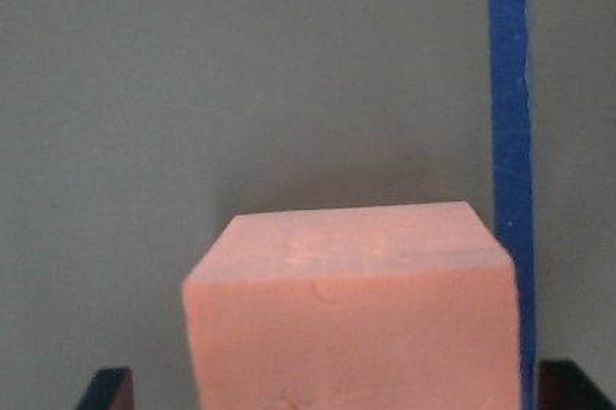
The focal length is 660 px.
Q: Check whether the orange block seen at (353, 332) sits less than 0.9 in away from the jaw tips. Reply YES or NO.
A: NO.
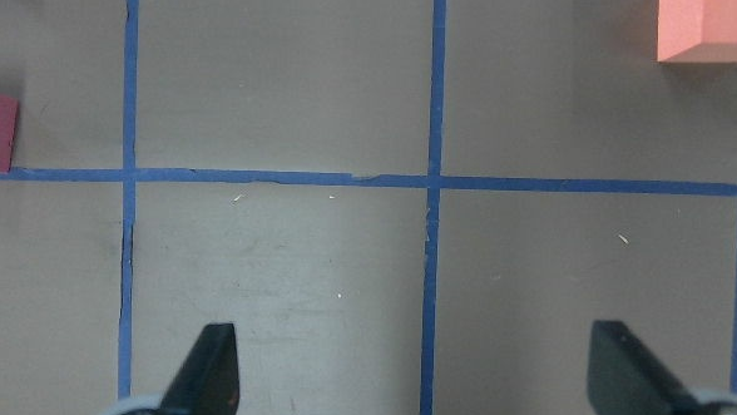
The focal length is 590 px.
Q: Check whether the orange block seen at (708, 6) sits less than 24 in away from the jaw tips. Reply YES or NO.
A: YES.
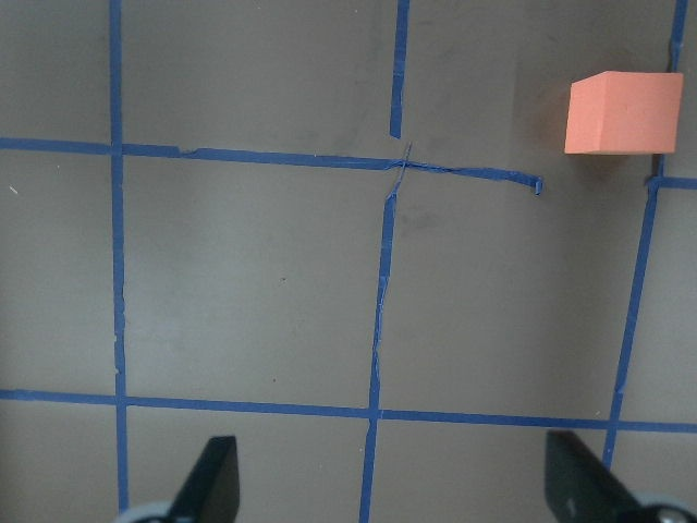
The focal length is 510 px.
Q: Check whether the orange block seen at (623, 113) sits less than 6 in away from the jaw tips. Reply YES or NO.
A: NO.
